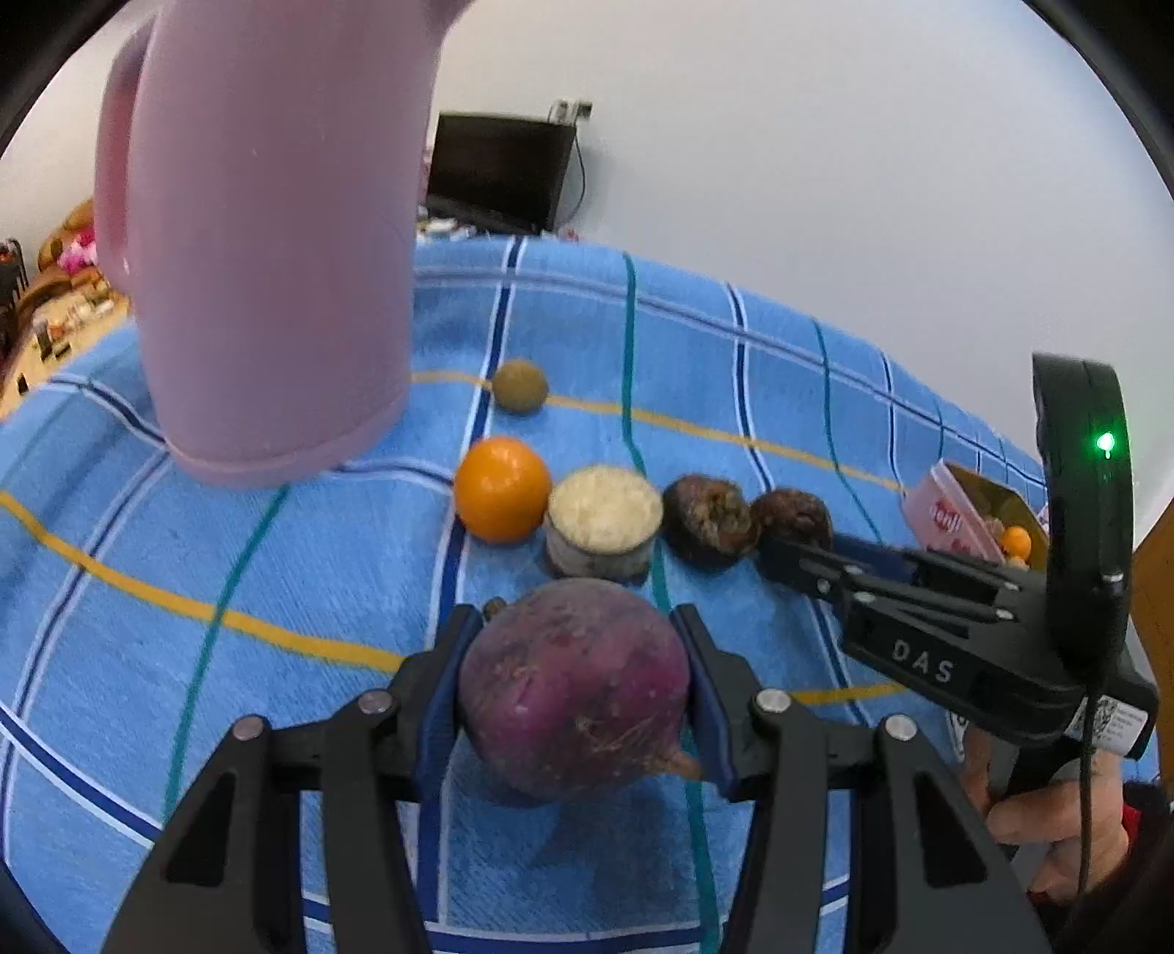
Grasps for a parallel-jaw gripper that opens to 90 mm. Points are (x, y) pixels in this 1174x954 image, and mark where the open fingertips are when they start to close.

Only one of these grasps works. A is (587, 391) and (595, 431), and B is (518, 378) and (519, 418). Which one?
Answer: B

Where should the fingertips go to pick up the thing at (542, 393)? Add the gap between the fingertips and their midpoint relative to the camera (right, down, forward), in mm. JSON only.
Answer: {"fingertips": [[457, 389], [577, 401]], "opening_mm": 62, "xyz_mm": [-29, -55, 223]}

